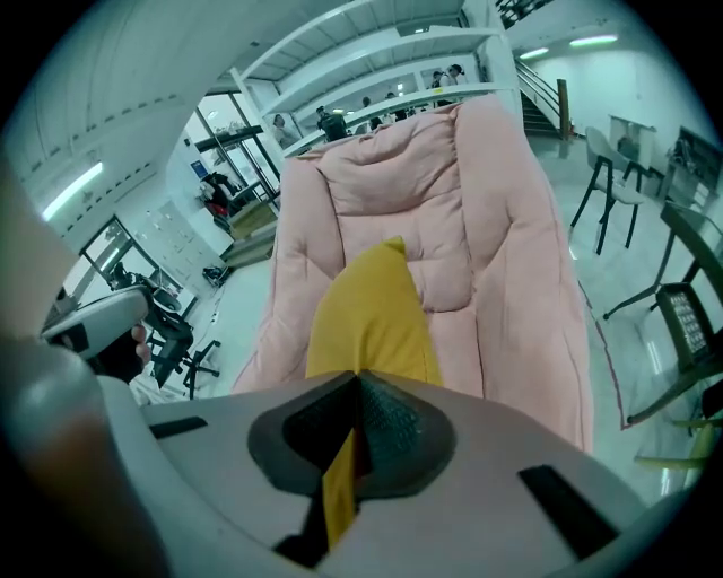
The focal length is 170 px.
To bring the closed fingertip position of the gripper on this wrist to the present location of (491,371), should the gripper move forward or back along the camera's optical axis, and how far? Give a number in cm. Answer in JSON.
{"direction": "forward", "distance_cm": 12.9}

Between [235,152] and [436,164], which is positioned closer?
[436,164]

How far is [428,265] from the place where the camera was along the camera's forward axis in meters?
0.43

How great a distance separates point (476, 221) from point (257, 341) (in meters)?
0.55

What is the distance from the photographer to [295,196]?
1.434 feet

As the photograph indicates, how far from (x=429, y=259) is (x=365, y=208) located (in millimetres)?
224

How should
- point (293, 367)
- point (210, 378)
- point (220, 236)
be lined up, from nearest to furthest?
point (293, 367) < point (210, 378) < point (220, 236)

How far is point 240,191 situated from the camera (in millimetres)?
3294

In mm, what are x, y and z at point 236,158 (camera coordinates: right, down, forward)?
(-3209, -3327, 3224)

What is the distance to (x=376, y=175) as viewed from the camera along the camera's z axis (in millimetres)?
385

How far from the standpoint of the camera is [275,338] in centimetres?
34.8

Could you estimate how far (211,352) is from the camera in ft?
4.84

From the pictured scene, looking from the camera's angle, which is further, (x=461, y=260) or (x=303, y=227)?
(x=303, y=227)

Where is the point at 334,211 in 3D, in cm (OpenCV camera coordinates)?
(-7.8, -22.9, 49.3)

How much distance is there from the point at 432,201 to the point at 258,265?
2.65 meters

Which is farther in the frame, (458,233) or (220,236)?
(220,236)

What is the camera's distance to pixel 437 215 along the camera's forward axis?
1.268ft

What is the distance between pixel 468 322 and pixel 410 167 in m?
0.40

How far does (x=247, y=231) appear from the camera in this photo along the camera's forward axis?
2908 millimetres

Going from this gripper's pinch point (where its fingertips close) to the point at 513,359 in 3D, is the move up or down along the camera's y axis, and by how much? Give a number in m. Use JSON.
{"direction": "down", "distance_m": 0.058}

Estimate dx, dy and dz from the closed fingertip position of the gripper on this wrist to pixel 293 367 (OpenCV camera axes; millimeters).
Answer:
(-135, 118, 222)

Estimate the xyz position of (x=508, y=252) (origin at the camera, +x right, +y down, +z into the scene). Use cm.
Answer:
(27.0, -6.2, 25.0)

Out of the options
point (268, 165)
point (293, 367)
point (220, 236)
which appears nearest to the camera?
point (293, 367)

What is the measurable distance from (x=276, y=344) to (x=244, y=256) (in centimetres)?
304.8

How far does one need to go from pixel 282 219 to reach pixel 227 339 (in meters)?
1.77

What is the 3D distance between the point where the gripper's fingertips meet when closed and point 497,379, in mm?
274

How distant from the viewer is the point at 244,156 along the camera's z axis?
11.123 ft
